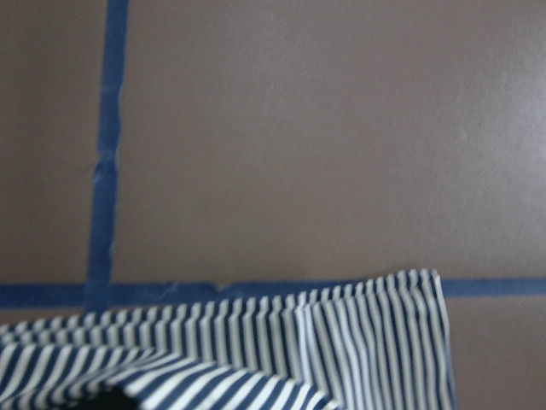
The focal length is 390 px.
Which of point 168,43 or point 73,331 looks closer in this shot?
point 73,331

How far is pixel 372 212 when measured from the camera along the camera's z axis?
0.21 meters

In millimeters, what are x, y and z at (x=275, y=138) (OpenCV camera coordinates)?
(1, -34, 207)

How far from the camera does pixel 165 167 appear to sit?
187 mm

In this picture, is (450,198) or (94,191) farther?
(450,198)

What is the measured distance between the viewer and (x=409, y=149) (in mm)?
230

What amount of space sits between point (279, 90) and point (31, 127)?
0.12 meters

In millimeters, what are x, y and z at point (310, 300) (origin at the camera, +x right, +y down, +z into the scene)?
(18, 47, 192)

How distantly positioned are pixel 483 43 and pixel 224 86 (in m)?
0.19

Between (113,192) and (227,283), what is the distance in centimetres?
6.6

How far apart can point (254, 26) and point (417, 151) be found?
0.386 ft

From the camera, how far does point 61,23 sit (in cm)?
18.9

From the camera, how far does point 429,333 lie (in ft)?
0.67

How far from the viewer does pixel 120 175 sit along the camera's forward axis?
18.0cm

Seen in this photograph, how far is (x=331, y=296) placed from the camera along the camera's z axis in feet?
0.64

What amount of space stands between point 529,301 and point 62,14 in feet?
0.97

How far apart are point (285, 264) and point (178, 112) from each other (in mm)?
91

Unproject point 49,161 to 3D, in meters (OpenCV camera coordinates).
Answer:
(-0.099, -0.019, 0.173)

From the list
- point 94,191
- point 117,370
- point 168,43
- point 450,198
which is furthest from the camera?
point 450,198

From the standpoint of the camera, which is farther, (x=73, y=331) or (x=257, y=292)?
(x=257, y=292)

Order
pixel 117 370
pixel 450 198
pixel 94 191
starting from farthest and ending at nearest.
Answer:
pixel 450 198 → pixel 94 191 → pixel 117 370

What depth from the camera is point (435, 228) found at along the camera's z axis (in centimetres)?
22.3

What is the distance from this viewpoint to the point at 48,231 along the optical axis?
167 millimetres
